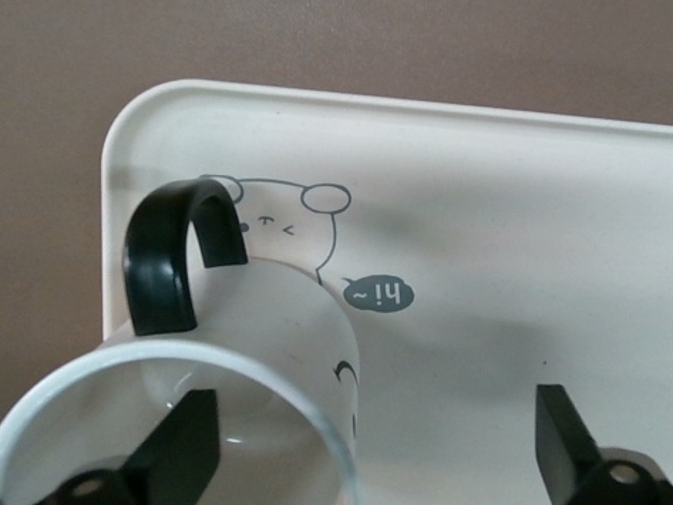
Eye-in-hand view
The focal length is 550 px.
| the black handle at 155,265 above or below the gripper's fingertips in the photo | above |
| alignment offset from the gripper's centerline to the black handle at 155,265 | 0.058 meters left; 0.044 meters up |
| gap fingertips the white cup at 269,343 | 0.038 meters |
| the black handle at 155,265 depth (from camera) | 0.146 meters |
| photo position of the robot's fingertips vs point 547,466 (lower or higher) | higher |
